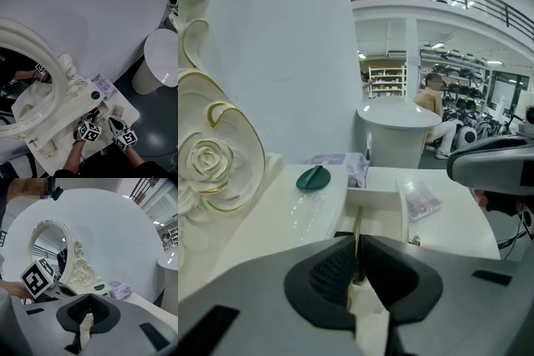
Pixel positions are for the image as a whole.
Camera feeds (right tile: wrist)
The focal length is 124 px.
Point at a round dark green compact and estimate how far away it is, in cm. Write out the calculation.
Position in the image: (314, 179)
Opposite edges: (297, 188), (329, 172)
Size in pixels = sqrt((329 - 297)^2 + (188 - 172)^2) = 36 px
True size ≈ 5.5 cm
Depth = focal length * true size / size in pixels = 124 * 5.5 / 36 = 18.9 cm
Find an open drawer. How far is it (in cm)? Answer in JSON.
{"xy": [378, 203], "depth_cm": 21.7}
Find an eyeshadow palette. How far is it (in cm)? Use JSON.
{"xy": [422, 200], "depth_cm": 24.6}
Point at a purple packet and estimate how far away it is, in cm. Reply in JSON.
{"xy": [356, 169], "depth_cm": 26.0}
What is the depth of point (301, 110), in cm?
31.4
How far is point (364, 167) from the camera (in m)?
0.301
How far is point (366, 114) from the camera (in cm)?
85.1
